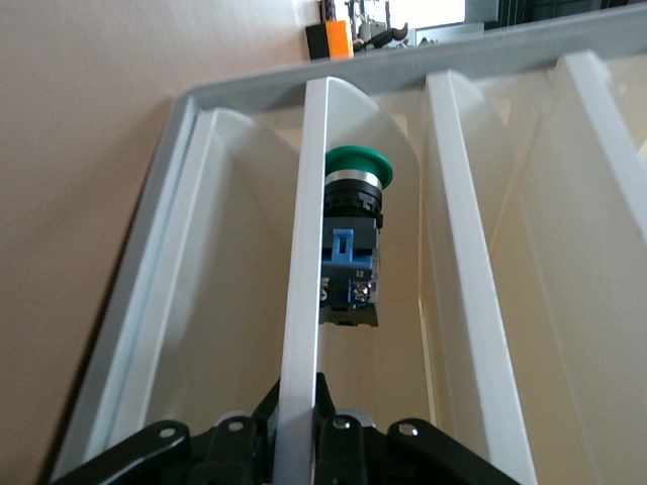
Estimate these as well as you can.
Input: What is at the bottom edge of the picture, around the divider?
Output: It is a black gripper with two jaws, one on each side of the divider.
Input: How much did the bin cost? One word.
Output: Unknown
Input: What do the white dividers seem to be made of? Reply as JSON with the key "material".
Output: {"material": "plastic"}
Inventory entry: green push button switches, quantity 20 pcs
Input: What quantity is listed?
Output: The listed quantity is 20 pcs.
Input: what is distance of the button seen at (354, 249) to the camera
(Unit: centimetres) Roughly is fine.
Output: Approx. 16 centimetres
